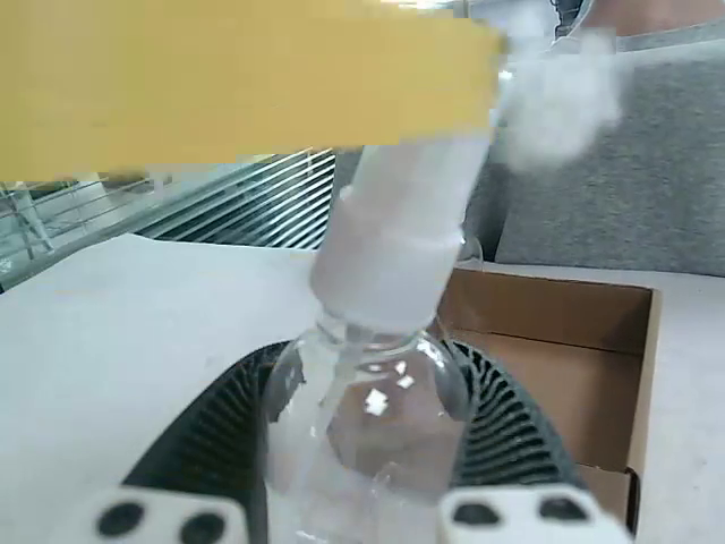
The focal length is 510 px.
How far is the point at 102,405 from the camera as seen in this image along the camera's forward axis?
1.405ft

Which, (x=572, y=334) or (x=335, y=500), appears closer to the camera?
(x=335, y=500)

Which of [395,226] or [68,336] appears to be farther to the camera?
[68,336]

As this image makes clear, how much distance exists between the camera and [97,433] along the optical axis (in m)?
0.40

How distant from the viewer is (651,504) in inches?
10.87

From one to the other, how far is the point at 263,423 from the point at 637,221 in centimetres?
43.3

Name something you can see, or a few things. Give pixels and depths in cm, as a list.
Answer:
- bottle [364,426]: 9.8 cm

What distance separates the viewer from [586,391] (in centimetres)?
36.8

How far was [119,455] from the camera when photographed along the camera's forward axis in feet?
1.22

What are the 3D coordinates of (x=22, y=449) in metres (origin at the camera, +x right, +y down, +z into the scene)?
(-0.269, 0.136, 0.392)

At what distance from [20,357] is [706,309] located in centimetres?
63.7

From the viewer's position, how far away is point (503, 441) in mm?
90

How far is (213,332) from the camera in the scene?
50.5cm

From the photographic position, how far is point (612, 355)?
0.40m

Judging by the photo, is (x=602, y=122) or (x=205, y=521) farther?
(x=602, y=122)

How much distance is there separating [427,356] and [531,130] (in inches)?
15.28

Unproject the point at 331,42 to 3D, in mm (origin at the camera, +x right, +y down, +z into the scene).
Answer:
(-5, -28, 63)

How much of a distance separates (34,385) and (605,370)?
492 millimetres
